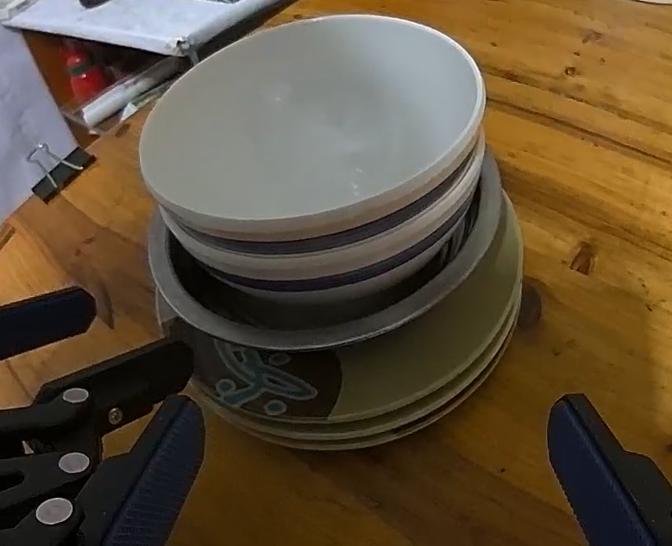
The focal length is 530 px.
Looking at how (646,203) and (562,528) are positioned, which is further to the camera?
(646,203)

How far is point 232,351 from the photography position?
0.192 metres

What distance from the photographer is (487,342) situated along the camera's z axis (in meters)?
0.170

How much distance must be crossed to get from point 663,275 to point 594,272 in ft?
0.111

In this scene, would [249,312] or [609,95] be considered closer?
[249,312]

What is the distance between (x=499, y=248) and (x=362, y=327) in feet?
0.239

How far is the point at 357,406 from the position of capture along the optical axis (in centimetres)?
16.6

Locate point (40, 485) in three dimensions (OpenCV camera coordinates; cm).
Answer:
(-6.0, 4.3, 8.9)

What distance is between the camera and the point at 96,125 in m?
0.933

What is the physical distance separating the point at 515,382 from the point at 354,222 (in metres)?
0.105

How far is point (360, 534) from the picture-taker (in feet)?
0.553

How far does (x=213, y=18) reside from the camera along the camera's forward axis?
486 mm

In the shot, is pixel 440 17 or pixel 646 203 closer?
pixel 646 203

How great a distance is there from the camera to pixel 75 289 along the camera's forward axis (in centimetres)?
19.0

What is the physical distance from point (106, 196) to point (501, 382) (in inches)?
10.36

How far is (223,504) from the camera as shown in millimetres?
184

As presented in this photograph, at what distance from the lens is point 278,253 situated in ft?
0.453

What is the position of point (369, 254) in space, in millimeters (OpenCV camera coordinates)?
(9, -5, 140)

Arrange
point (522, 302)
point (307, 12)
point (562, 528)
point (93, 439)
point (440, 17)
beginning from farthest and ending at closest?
1. point (307, 12)
2. point (440, 17)
3. point (522, 302)
4. point (562, 528)
5. point (93, 439)

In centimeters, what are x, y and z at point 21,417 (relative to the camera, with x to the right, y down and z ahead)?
(-7.6, 3.5, 10.9)

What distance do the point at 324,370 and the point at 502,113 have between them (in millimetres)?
203

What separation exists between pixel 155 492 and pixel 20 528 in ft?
0.089

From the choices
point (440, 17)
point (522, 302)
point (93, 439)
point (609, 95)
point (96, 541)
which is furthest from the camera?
point (440, 17)
